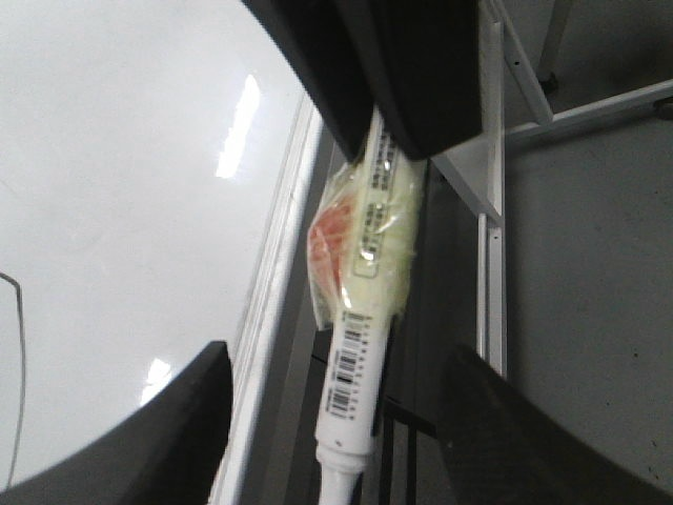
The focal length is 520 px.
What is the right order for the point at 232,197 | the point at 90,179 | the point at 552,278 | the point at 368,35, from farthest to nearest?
the point at 552,278, the point at 232,197, the point at 90,179, the point at 368,35

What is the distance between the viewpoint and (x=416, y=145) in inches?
4.84

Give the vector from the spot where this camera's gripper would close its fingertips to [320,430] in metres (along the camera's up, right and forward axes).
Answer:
(-0.012, -0.003, 0.001)

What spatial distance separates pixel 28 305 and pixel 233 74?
181 mm

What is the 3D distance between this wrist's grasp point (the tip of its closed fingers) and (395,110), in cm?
6.2

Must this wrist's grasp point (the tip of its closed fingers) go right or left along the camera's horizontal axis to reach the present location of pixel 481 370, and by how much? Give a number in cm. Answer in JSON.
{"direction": "right", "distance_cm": 2.8}

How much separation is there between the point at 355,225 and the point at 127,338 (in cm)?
16.6

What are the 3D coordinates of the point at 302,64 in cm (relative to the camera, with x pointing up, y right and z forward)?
(4.1, -0.9, 12.8)

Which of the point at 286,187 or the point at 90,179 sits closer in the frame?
the point at 90,179

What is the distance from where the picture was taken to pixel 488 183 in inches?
31.05

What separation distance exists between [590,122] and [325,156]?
117.6 centimetres

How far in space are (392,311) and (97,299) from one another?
17.9cm

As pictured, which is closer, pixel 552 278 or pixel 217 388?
pixel 217 388

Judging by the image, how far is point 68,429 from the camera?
0.22 meters

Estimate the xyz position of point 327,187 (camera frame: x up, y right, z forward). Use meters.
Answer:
(0.012, -0.003, 0.143)

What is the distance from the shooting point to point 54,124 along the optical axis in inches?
10.89

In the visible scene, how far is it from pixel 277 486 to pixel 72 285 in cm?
14.6

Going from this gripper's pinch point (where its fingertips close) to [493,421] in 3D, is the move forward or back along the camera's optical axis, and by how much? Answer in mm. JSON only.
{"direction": "back", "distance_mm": 31}

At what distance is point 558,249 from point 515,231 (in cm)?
11.0

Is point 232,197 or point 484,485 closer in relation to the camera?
point 484,485

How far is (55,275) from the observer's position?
247 mm

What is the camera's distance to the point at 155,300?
258 mm

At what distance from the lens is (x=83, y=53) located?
11.82 inches

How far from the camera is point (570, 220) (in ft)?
3.93

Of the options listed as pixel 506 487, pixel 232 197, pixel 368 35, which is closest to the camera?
pixel 506 487

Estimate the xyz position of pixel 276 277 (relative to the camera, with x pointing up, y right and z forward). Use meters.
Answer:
(-0.025, -0.033, 0.281)

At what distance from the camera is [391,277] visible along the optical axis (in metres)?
0.12
